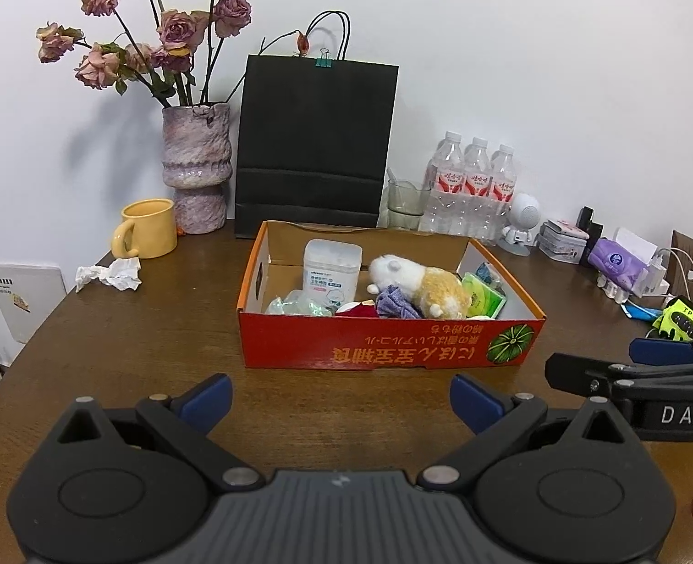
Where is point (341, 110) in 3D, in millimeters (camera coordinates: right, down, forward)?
(-8, -282, 514)

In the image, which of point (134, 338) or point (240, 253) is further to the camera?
point (240, 253)

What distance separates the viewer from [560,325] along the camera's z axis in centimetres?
46.8

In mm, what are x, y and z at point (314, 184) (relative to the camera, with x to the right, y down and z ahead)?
(-55, -168, 571)

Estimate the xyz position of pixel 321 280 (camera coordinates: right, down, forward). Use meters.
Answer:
(-0.028, -0.002, 0.397)

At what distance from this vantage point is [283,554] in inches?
1.50

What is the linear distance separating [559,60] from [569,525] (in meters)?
0.875

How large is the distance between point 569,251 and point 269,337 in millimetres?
744

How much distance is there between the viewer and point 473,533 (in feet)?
0.135

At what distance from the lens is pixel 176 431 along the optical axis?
0.072m

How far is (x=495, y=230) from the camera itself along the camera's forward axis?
704 millimetres

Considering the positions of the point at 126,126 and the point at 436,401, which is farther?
the point at 126,126

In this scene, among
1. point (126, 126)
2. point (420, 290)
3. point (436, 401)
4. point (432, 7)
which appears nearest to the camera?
point (436, 401)

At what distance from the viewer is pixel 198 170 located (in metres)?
0.531

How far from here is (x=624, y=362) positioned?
1.293 feet

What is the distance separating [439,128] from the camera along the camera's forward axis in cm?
64.0

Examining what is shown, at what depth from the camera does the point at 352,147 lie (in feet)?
1.778

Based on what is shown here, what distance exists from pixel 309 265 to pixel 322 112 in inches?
11.33

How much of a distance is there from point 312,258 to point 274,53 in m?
0.436

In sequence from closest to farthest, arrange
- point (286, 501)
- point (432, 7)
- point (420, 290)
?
point (286, 501) → point (420, 290) → point (432, 7)

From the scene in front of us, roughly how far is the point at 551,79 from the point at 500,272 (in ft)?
1.733

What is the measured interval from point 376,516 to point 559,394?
0.393 meters

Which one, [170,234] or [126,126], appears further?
[126,126]
